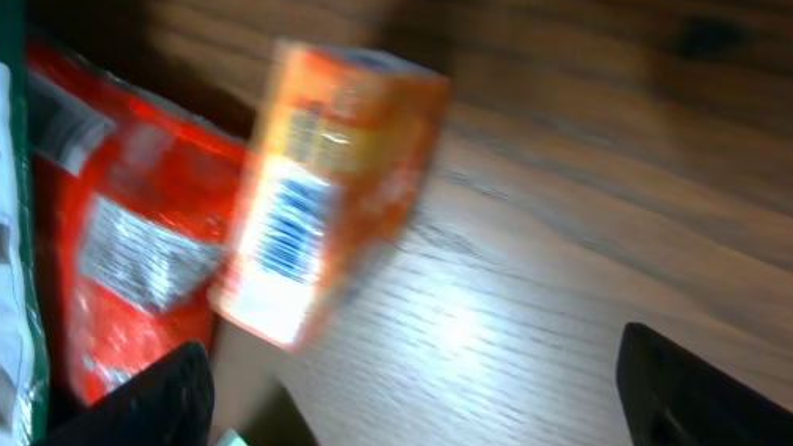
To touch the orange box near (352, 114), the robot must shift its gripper 0.011m to the left, 0.040m up and 0.037m forward.
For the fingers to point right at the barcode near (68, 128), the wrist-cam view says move up.
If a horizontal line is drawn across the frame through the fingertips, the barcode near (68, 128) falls above it.
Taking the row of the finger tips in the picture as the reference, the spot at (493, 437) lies below it.
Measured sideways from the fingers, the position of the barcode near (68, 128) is 0.109m to the left.
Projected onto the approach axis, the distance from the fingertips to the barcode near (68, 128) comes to 0.086m.
